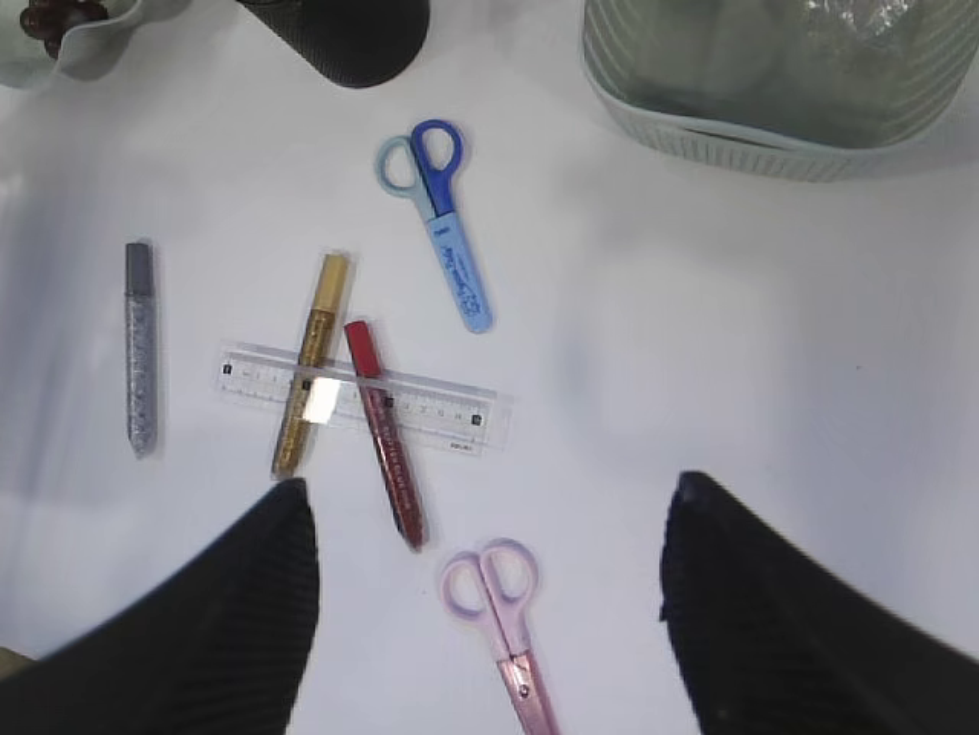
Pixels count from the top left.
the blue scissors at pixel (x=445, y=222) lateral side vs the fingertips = left
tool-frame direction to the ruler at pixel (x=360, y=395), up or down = down
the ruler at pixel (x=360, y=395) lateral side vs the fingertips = left
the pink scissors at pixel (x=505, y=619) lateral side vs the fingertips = right
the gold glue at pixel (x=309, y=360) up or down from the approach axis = down
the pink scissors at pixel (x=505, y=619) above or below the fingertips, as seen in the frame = below
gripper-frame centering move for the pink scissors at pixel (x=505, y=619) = right 0.5 in / down 8.6 in
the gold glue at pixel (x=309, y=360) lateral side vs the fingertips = left
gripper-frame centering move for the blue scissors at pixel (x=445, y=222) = left 0.6 in / down 1.6 in
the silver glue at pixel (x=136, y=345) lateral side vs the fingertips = left
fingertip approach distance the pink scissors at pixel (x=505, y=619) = 7.6 in
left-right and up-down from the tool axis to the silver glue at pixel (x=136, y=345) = left 8.0 in / down 4.7 in
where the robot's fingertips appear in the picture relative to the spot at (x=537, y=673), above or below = above
